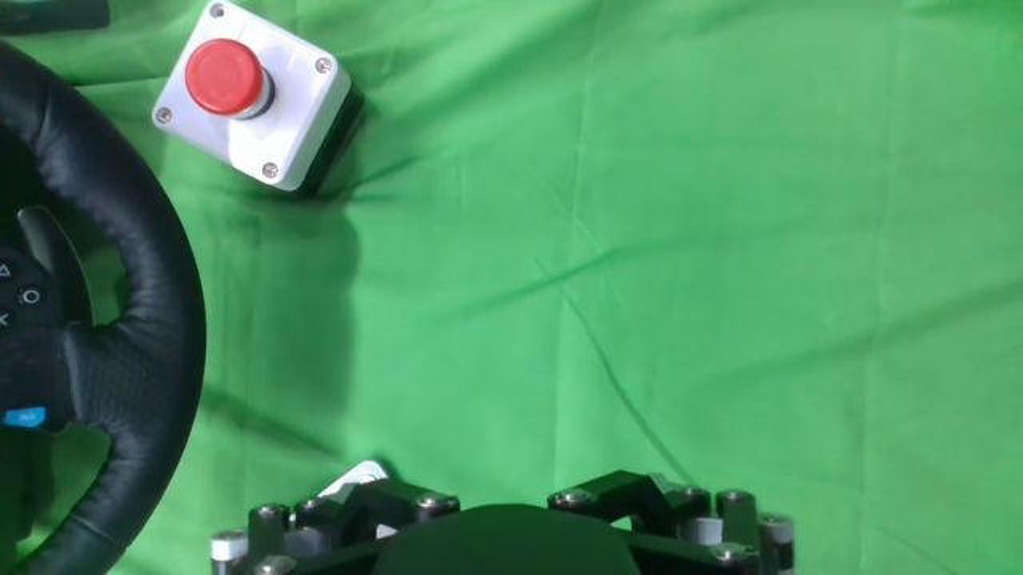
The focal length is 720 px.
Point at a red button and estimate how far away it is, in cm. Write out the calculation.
Location: (221, 69)
Opposite edges: (186, 76), (262, 76)
Span in the image = 262 − 186 = 76 px
Real span ≈ 3.4 cm
Depth = focal length × real span ÷ span in the image = 720 × 3.4 ÷ 76 = 32.2 cm
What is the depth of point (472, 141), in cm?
42.5
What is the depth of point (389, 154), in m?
0.42
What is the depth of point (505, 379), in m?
0.43
